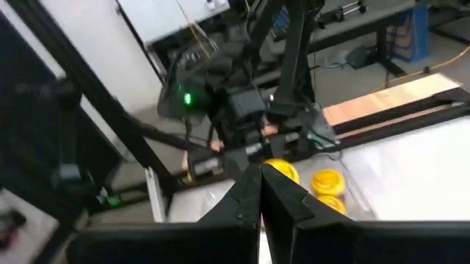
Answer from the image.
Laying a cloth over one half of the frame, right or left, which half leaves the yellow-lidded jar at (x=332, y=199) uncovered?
left
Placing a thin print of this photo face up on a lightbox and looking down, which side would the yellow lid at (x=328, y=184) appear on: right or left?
right
